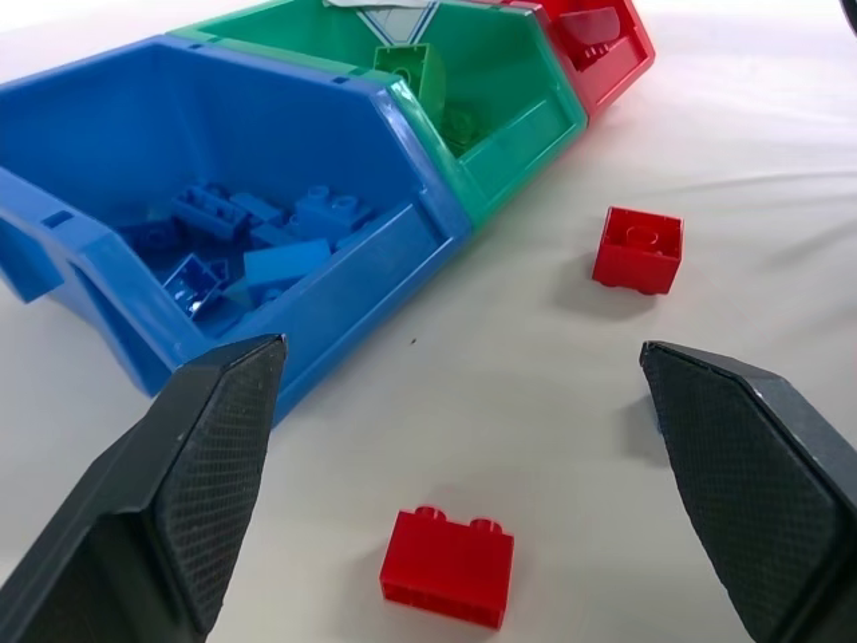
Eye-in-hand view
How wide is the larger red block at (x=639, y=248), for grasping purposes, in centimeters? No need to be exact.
Best guess: 3 cm.
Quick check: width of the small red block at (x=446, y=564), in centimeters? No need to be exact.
I'd say 3 cm.
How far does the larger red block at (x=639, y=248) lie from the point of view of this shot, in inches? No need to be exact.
The camera is 9 in from the larger red block at (x=639, y=248).
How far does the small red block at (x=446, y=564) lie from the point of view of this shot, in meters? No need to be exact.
0.13 m, roughly.
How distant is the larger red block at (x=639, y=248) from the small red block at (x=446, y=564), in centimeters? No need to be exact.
Estimated: 16 cm.
